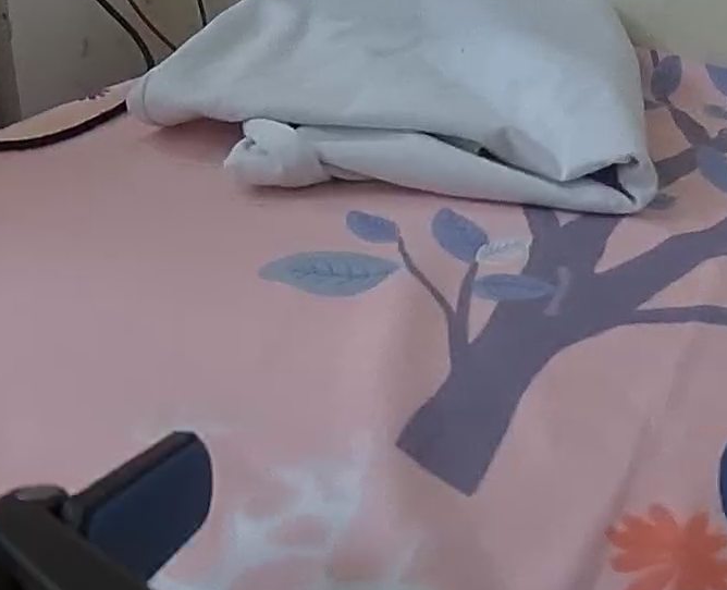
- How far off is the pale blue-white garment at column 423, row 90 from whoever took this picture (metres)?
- From the viewpoint of this photo, the pale blue-white garment at column 423, row 90 is 0.331m away.
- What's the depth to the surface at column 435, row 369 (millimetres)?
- From the lens, the surface at column 435, row 369 is about 218mm away.
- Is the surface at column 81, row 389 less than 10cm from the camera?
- No.
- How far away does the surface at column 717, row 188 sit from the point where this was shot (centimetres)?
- Measured from the camera, the surface at column 717, row 188 is 31.9cm away.
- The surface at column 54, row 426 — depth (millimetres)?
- Looking through the camera, the surface at column 54, row 426 is about 198mm away.
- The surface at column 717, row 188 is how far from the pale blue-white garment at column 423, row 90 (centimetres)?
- In the real scene, the pale blue-white garment at column 423, row 90 and the surface at column 717, row 188 are separated by 13.2cm, point to point.
